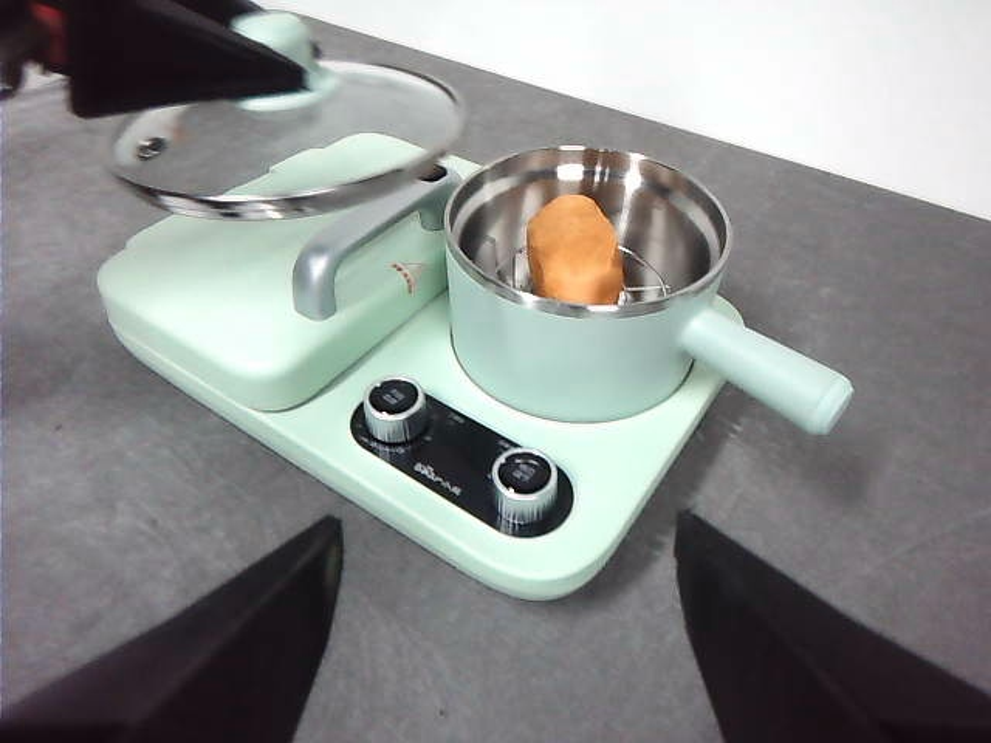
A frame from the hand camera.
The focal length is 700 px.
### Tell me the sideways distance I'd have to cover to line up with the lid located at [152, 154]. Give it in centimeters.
I'd say 19.2 cm left.

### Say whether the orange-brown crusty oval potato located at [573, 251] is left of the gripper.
no

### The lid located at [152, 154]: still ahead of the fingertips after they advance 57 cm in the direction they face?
no

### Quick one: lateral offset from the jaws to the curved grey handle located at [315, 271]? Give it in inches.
Roughly 4.2 in left.

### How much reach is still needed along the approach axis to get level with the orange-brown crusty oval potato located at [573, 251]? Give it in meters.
Approx. 0.263 m.

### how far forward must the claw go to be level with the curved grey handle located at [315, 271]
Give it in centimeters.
Looks like 27.1 cm.

